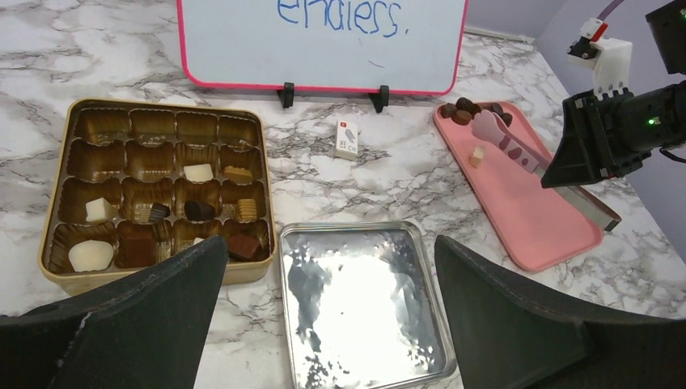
Is the gold tin at 132,141 more or less of a hazard to an arm working on the left side of the view than to one on the right?
a. more b. less
a
The gold tin at 132,141 would fall on which page of a book spread, right or left, if the image is printed as-is?
a. right b. left
b
